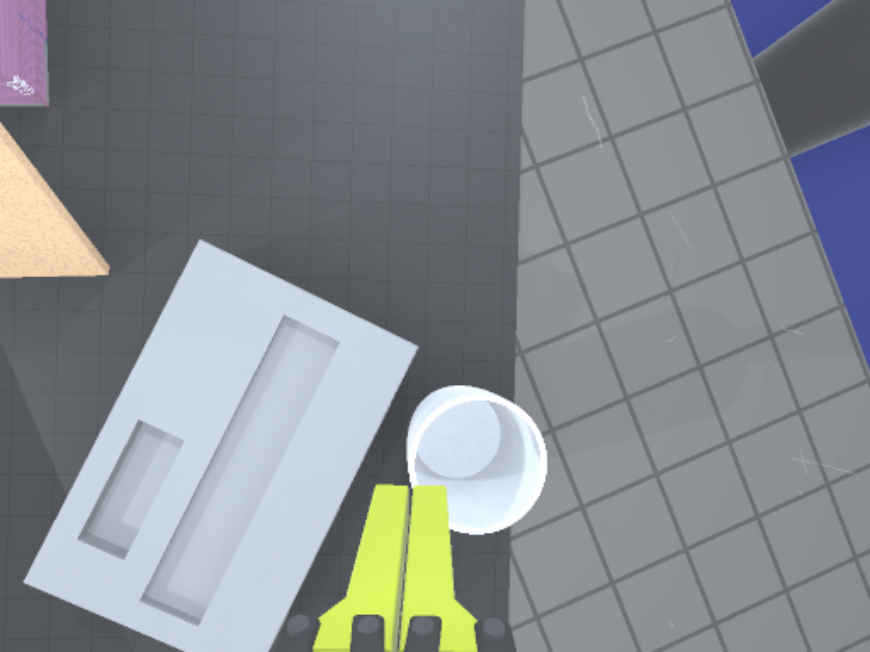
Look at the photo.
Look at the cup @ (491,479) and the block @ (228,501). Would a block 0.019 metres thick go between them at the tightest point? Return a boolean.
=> False
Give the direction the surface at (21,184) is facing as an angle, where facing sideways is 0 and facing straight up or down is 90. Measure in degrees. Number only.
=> 28
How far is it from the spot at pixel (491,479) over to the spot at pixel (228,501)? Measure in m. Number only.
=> 0.105
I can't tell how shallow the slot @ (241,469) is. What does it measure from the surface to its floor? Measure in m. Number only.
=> 0.005
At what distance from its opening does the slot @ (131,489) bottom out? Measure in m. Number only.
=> 0.007
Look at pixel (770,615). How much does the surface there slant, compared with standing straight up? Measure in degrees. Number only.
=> 90
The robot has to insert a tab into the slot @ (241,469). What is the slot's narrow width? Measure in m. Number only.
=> 0.022
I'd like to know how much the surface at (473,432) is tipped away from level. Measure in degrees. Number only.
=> 0
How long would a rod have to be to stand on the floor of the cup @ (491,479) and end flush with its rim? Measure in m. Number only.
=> 0.057
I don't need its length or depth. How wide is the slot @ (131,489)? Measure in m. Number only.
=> 0.018
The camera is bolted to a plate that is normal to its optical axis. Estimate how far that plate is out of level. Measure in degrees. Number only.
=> 5
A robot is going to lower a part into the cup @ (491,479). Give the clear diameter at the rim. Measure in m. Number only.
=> 0.045
